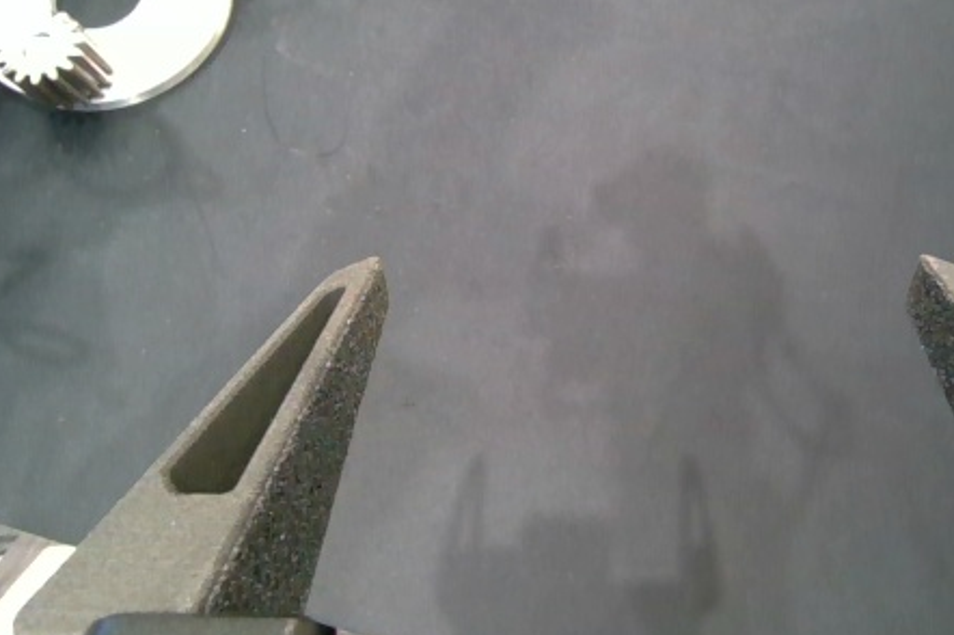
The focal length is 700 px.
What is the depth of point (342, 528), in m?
0.327
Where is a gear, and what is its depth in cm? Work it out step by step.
Pixel: (52, 63)
Edges: (32, 36), (80, 102)
Size in the image = sqrt((80 - 32)^2 + (102 - 36)^2) = 82 px
Actual size: about 4.4 cm
Depth = focal length * actual size / size in the image = 700 * 4.4 / 82 = 37.6 cm
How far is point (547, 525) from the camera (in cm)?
33.2
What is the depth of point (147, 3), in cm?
38.0
